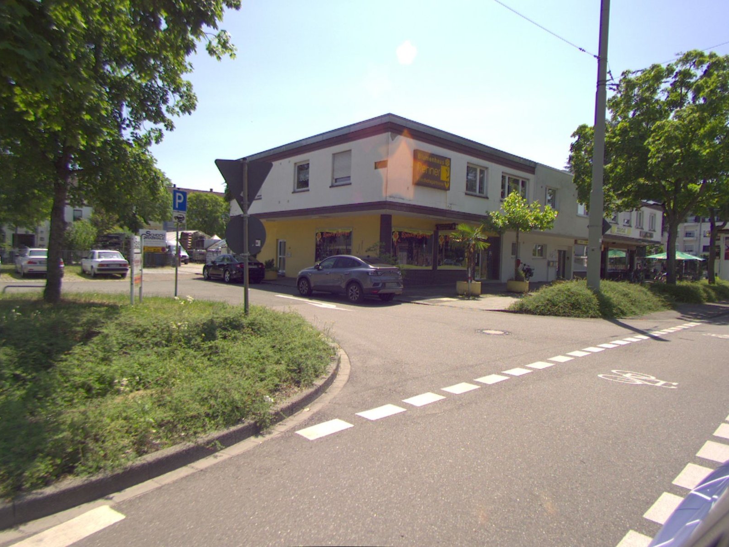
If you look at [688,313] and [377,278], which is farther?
[688,313]

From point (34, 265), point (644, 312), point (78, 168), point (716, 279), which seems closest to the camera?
point (78, 168)

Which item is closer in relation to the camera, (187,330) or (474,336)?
(187,330)

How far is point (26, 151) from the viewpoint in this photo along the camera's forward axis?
10.7 m

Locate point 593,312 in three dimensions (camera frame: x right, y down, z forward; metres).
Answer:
(6.90, 1.13, 14.02)

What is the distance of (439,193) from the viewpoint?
66.8 feet

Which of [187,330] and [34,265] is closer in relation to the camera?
[187,330]

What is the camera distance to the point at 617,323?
1247 centimetres

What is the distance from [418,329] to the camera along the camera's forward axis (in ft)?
32.9

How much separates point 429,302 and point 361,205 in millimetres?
5793

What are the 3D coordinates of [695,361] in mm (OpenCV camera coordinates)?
(5315, 1353, 7578)

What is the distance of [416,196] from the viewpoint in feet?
63.3

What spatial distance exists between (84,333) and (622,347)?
8.71 m

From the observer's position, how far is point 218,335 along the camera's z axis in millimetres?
5648

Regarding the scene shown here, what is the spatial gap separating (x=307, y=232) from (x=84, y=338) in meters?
20.8

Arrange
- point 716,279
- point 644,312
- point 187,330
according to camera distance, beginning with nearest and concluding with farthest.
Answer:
point 187,330, point 644,312, point 716,279

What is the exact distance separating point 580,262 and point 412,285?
23.7 m

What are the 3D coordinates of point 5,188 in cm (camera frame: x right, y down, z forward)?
(-921, -209, 1113)

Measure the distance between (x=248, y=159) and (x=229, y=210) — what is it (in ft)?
75.5

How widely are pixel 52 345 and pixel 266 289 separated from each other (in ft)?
46.8

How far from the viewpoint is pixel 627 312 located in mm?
14566

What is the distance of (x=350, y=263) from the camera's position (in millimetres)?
15314

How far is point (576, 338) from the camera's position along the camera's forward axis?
9527 mm
